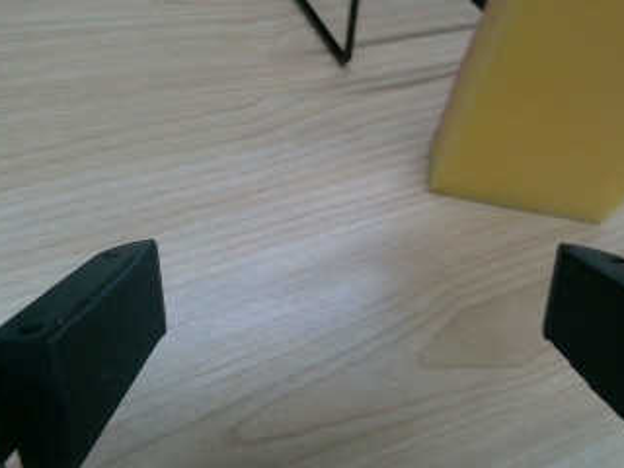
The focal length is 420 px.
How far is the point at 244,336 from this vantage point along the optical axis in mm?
130

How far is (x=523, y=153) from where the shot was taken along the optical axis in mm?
144

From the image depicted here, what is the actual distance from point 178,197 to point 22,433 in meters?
0.11

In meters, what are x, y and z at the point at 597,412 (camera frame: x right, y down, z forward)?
(0.085, 0.053, 0.125)

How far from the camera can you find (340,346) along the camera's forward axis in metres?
0.13

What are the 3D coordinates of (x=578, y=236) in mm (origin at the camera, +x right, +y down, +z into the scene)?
(102, 1, 162)

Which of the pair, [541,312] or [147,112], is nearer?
[541,312]

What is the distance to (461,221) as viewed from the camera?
0.530 feet

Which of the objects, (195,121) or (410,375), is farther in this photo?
(195,121)

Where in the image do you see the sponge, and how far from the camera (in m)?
[582, 96], 0.125 m

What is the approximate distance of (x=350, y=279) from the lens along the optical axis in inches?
5.67

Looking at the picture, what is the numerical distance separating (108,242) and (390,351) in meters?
0.10

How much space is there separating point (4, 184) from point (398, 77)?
6.92 inches

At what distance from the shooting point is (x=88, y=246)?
143 millimetres

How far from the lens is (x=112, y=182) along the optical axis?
0.16 metres

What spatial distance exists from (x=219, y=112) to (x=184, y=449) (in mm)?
133

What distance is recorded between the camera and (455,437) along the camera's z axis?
11.8 cm

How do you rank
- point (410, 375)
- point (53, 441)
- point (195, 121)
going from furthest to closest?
point (195, 121)
point (410, 375)
point (53, 441)

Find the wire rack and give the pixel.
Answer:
[346, 55]
